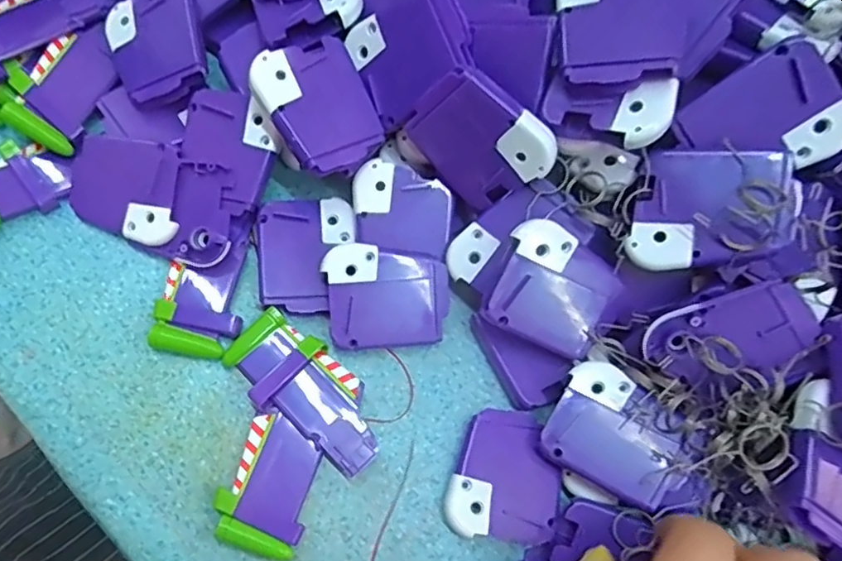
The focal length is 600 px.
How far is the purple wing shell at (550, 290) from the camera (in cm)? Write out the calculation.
Opposite edges: (511, 236), (621, 289)
True span ≈ 5.8 cm
Span in pixels = √((621 - 511)² + (289 - 236)²) = 122 px
Distance = focal length × true span / span in pixels = 600 × 5.8 / 122 = 28.5 cm
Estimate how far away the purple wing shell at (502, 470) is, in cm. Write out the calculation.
Opposite edges: (501, 410), (501, 541)
True span ≈ 6.4 cm
Span in pixels = 541 - 410 = 131 px
Distance = focal length × true span / span in pixels = 600 × 6.4 / 131 = 29.3 cm
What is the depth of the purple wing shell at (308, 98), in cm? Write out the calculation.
Opposite edges: (286, 48), (352, 172)
True span ≈ 6.9 cm
Span in pixels = √((352 - 286)² + (172 - 48)²) = 140 px
Distance = focal length × true span / span in pixels = 600 × 6.9 / 140 = 29.6 cm
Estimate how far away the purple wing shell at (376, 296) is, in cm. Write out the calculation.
Opposite edges: (327, 295), (448, 295)
True span ≈ 6.1 cm
Span in pixels = 448 - 327 = 121 px
Distance = focal length × true span / span in pixels = 600 × 6.1 / 121 = 30.2 cm
